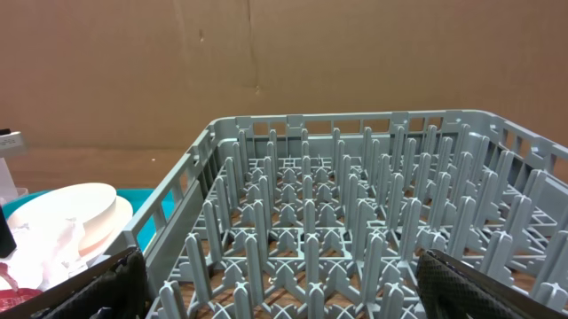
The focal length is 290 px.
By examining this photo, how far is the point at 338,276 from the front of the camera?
0.281 meters

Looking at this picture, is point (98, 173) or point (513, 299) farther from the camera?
point (98, 173)

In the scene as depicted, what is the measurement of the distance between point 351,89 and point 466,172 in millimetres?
257

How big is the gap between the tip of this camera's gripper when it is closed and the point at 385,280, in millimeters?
225

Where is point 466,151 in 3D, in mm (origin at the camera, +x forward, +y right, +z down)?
(503, 325, -13)

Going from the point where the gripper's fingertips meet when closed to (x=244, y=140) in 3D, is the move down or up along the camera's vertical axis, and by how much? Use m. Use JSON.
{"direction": "up", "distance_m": 0.067}

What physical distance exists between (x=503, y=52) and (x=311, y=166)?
397 millimetres

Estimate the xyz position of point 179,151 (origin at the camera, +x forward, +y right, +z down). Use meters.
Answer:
(0.658, -0.233, -0.016)

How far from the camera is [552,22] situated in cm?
48.3

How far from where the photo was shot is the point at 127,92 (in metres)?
0.633

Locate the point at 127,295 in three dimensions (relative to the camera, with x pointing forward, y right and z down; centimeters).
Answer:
(8.4, -4.6, 4.1)

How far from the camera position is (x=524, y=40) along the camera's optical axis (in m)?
0.498

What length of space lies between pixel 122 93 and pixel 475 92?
72.5 centimetres

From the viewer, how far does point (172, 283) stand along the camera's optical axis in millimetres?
219

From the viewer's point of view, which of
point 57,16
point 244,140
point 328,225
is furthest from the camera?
point 57,16

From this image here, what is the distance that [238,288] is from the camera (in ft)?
0.762

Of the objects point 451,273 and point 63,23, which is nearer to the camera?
point 451,273

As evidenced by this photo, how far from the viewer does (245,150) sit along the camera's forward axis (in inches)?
20.67

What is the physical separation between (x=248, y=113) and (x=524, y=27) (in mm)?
520

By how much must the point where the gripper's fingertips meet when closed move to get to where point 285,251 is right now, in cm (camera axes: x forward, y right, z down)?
(24.8, 0.5, 7.6)

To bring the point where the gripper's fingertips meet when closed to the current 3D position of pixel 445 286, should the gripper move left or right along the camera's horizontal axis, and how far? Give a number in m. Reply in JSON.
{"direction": "right", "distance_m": 0.046}

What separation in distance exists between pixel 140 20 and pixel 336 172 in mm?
482

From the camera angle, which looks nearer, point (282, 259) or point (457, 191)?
point (282, 259)

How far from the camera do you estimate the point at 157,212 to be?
0.295 meters

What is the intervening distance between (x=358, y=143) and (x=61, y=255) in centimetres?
46.7

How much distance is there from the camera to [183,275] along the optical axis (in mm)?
303

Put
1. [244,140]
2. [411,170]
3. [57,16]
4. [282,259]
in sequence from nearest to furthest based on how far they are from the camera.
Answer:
[282,259] < [411,170] < [244,140] < [57,16]
